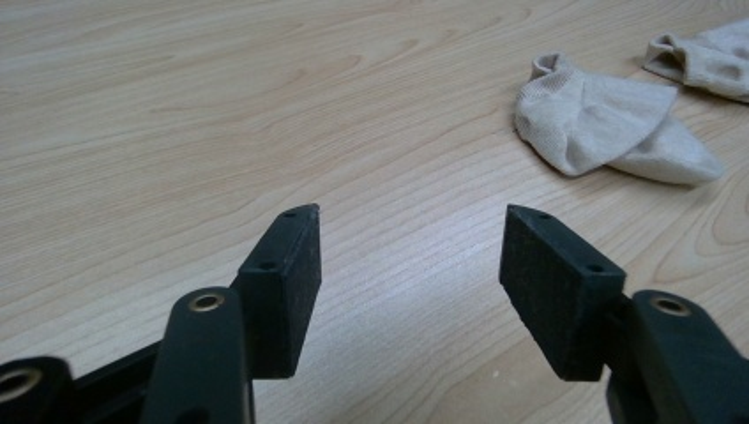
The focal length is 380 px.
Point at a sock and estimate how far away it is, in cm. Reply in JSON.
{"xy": [594, 121], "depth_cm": 20.8}
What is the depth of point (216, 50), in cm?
27.7
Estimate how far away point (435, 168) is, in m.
0.210
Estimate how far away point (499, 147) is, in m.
0.221
